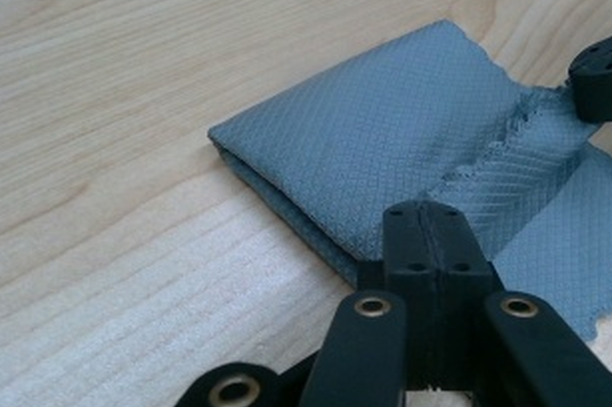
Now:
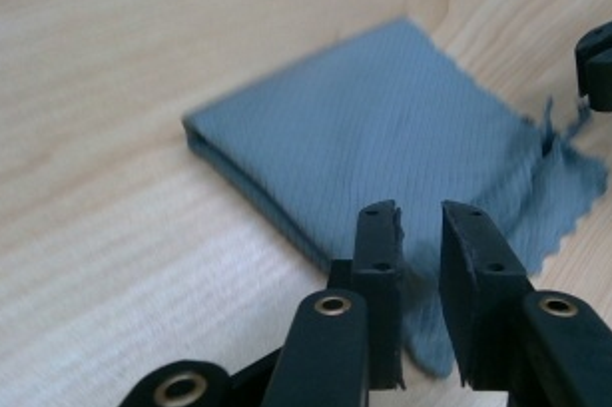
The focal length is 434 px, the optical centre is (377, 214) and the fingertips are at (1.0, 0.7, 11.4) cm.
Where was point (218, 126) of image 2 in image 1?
[247, 139]
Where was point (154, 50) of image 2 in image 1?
[191, 64]
